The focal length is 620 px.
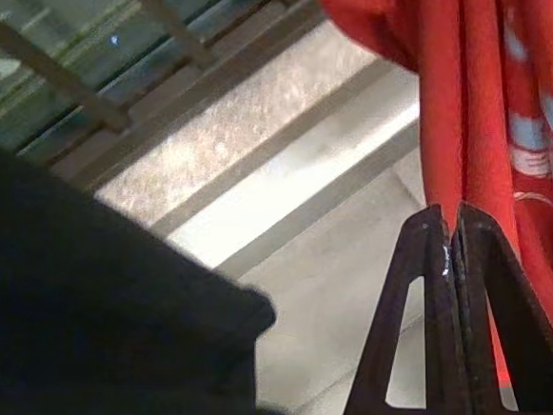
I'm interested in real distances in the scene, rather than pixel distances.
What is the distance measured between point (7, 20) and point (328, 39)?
352 mm

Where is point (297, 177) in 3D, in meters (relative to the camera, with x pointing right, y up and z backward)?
(0.036, 0.044, -0.947)

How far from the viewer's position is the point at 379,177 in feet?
3.388

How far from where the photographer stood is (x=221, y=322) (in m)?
0.382

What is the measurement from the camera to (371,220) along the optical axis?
3.338 feet

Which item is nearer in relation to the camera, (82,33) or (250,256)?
(82,33)

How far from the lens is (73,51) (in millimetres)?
752

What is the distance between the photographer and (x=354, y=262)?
39.65 inches

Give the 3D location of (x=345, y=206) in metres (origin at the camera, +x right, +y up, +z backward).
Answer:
(0.120, 0.002, -1.043)

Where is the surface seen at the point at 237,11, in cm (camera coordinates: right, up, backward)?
(-4.2, 23.9, -80.5)

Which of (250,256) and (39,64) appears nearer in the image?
(39,64)

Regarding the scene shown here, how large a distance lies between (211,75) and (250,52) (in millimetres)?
55

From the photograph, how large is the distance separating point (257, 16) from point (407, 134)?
12.72 inches

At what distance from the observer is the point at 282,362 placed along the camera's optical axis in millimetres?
1007

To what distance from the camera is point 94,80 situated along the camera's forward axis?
0.797 meters

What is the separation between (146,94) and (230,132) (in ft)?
0.360

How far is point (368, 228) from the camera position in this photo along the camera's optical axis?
3.329 ft

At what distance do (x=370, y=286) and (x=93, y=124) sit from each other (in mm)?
465

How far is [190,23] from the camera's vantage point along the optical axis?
80.3 centimetres

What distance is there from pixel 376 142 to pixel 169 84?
326mm
